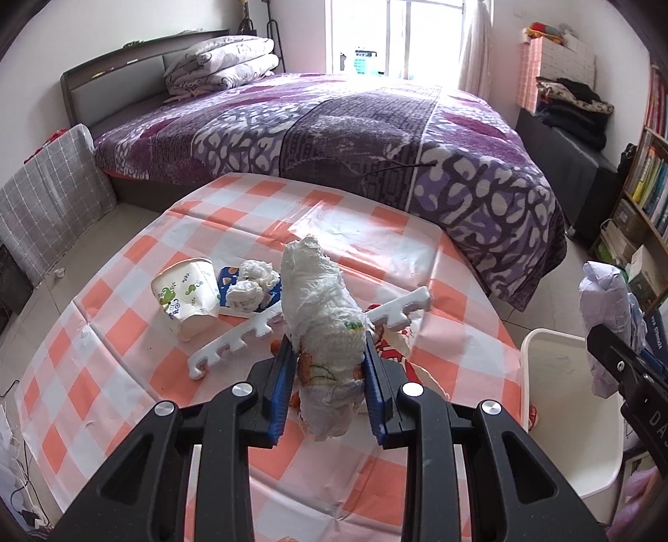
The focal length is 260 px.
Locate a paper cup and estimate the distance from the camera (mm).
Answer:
(186, 295), 245 mm

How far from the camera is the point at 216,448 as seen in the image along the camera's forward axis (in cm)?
4.8

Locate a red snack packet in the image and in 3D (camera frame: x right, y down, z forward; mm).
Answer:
[391, 350], at (43, 60, 190)

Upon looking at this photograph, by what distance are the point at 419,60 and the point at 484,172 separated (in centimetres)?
223.0

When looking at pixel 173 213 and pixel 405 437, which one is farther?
pixel 173 213

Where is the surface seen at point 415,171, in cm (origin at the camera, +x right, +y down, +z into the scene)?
(13.8, -17.0, 40.8)

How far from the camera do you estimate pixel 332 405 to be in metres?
0.093

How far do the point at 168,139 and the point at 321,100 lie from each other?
17.94 inches

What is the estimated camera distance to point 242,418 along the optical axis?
6.6 cm

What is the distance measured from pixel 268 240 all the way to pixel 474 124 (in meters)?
0.599

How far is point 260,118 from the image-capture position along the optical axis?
533 millimetres

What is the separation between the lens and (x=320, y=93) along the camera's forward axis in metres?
0.760

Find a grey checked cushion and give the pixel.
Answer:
(48, 195)

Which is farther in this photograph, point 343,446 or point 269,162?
point 269,162

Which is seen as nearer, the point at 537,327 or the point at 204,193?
the point at 204,193

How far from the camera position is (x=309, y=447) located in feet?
0.607

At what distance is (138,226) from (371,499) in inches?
45.55

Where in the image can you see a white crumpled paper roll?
(322, 318)

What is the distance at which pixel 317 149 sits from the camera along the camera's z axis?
1.486ft

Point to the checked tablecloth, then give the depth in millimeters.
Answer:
[120, 344], 236 millimeters

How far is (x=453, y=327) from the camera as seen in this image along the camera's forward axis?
26.5cm

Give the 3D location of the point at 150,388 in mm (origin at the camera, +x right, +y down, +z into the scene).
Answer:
(-194, 124, 207)
